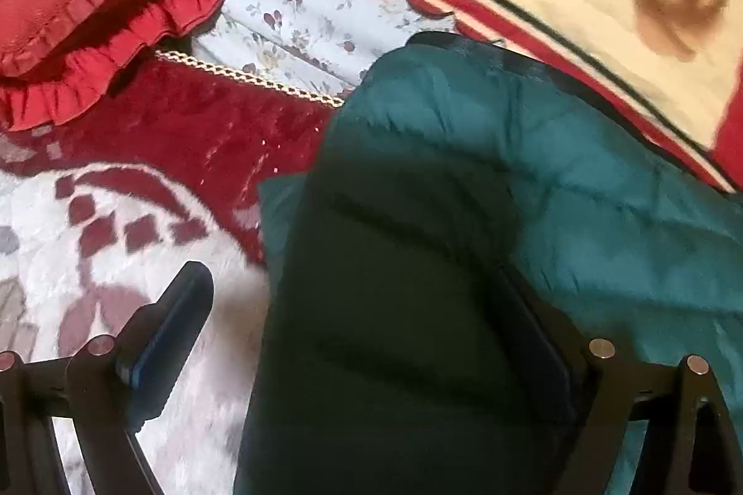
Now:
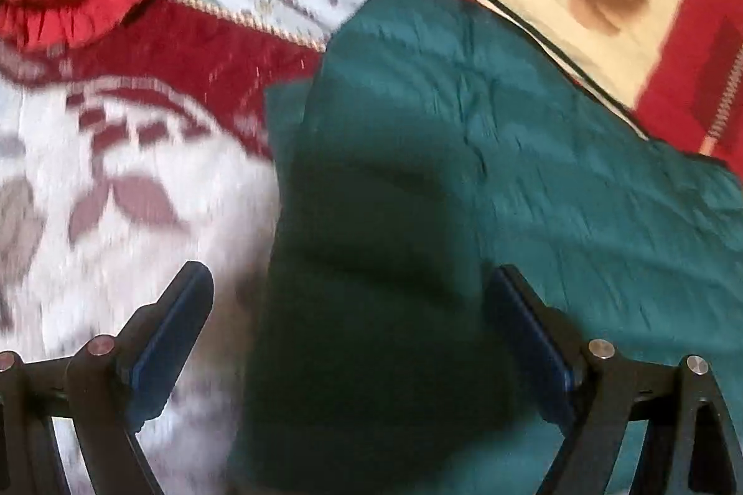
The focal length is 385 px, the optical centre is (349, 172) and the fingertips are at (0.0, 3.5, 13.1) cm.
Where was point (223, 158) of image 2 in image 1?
[218, 262]
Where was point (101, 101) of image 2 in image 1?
[89, 187]
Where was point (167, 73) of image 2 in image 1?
[157, 153]
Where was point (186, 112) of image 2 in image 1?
[178, 203]
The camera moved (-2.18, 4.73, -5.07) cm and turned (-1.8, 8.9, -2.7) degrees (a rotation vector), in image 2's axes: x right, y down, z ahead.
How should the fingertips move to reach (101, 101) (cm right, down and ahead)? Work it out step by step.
Same point in image 1: (89, 187)
Lens distortion: noticeable, but triangulation still works here
With the camera's turn undone = (89, 187) rotated by (1.8, -8.9, 2.7) degrees = (-9, 161)
Shift in x = -9 - 101 = -110 px
Pixels from centre = -9 - 349 = -358 px
Depth = (focal length * move right - pixels from centre * move ahead) / shift = (385 * (-2.18) - (-358) * (-5.07)) / (-110) = (-839.3 - 1815.06) / (-110) = -2654.36 / (-110) = 24.1 cm
Right of the camera ~ -18.5 cm
Down from the camera ~ -5.4 cm
Offset = (right, down, depth) - fingertips = (-18.5, -5.4, 24.1) - (0.0, 3.5, 13.1) = (-18.5, -8.9, 11.0) cm
Between the fingers? no
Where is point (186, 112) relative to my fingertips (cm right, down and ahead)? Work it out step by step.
Same point in image 1: (178, 203)
Lens distortion: small
With the camera's turn undone = (178, 203) rotated by (1.8, -8.9, 2.7) degrees = (100, 183)
Shift in x = 100 - 186 = -86 px
Pixels from centre = 100 - 349 = -249 px
Depth = (focal length * move right - pixels from centre * move ahead) / shift = (385 * (-2.18) - (-249) * (-5.07)) / (-86) = (-839.3 - 1262.43) / (-86) = -2101.73 / (-86) = 24.4 cm
Right of the camera ~ -11.1 cm
Down from the camera ~ -4.1 cm
Offset = (right, down, depth) - fingertips = (-11.1, -4.1, 24.4) - (0.0, 3.5, 13.1) = (-11.1, -7.6, 11.3) cm
Between the fingers? no
